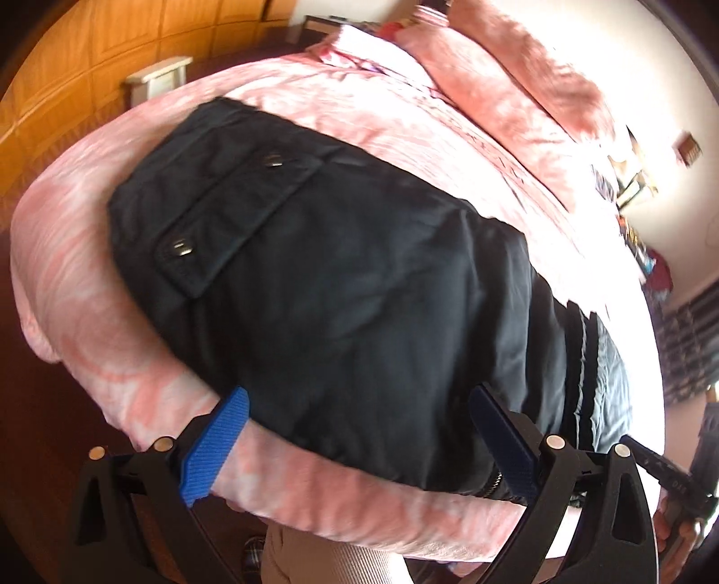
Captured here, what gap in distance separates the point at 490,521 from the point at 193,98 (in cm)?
59.2

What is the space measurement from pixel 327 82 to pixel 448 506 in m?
0.578

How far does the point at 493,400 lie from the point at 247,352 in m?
0.109

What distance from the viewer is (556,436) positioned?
0.206ft

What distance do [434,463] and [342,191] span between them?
6.87 inches

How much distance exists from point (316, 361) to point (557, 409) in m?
0.201

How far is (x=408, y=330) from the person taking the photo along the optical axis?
156mm

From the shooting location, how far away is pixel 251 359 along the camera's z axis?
12.4cm

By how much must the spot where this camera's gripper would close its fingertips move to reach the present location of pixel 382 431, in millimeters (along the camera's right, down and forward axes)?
(12, 30, 2)

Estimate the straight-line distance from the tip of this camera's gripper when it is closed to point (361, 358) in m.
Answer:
0.014

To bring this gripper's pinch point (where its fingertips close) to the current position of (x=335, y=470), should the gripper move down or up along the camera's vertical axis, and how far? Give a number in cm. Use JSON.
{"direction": "down", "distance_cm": 6.0}

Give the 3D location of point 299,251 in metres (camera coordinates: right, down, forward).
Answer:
(-0.032, -0.029, 0.144)

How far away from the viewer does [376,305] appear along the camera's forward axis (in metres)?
0.153

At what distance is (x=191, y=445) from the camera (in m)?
0.063

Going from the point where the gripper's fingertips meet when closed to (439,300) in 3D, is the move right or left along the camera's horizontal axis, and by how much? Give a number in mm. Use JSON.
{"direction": "right", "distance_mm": 52}

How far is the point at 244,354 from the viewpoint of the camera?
0.124 meters

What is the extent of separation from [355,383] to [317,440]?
36 mm

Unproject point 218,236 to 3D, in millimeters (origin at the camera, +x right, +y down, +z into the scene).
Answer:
(-76, -37, 132)

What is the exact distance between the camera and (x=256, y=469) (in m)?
0.127

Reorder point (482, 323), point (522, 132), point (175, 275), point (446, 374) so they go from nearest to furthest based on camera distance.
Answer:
point (175, 275)
point (446, 374)
point (482, 323)
point (522, 132)

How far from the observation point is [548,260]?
34.8 centimetres

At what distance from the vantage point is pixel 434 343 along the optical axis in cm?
16.1

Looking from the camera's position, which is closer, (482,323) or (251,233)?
(251,233)

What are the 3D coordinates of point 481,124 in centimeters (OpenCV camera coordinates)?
(29.3, -43.5, 50.9)

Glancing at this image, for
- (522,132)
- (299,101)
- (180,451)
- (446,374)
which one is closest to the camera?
(180,451)

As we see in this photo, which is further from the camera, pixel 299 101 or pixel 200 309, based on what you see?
pixel 299 101

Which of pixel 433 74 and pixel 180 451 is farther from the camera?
pixel 433 74
